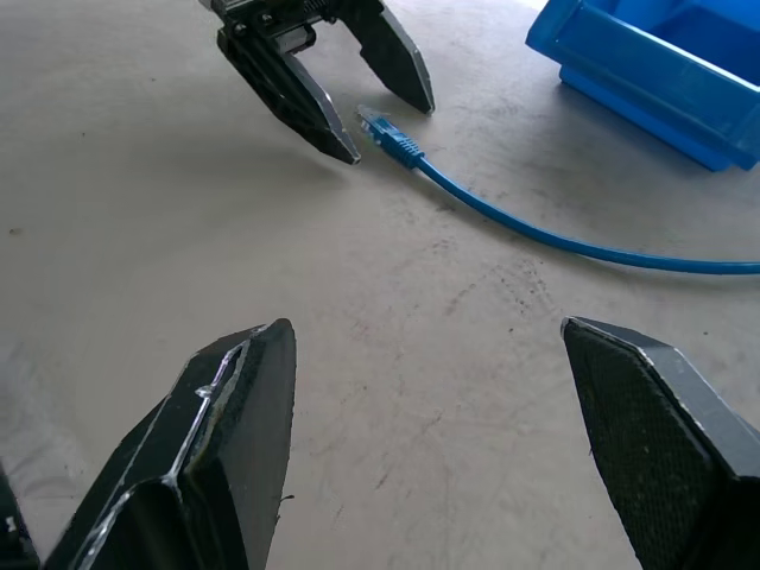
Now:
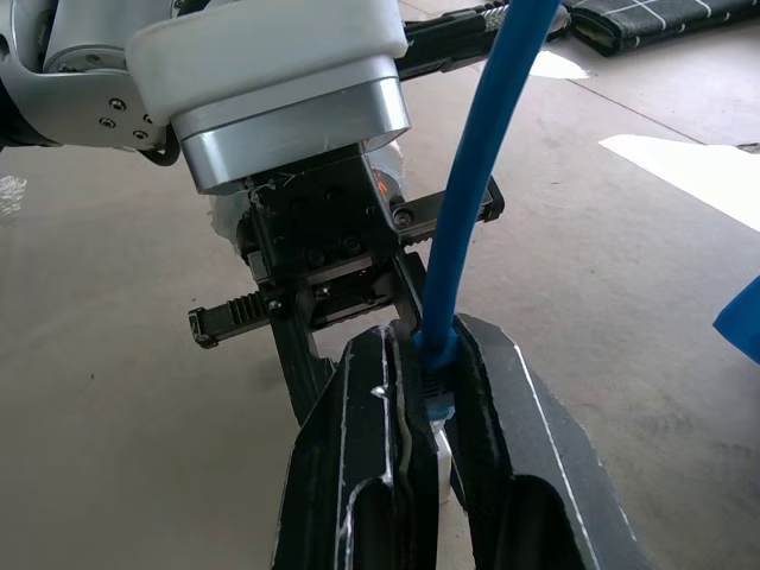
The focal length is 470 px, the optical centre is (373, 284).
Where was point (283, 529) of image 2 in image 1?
on the gripper
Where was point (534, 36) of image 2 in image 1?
out of view
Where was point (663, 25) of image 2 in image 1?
out of view
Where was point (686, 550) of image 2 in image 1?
[518, 153]
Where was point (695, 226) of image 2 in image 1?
[513, 19]
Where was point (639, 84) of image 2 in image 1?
out of view
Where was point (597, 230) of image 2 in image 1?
[453, 24]
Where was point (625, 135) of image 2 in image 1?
out of view
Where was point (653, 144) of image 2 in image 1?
out of view
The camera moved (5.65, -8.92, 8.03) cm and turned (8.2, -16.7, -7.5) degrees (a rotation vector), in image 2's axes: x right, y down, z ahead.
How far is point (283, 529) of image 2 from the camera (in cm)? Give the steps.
In image 1: it moves with the camera, so can't triangulate
Depth ≈ 5.6 cm
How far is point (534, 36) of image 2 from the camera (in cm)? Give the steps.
In image 1: out of view, so can't triangulate
Depth ≈ 5.8 cm
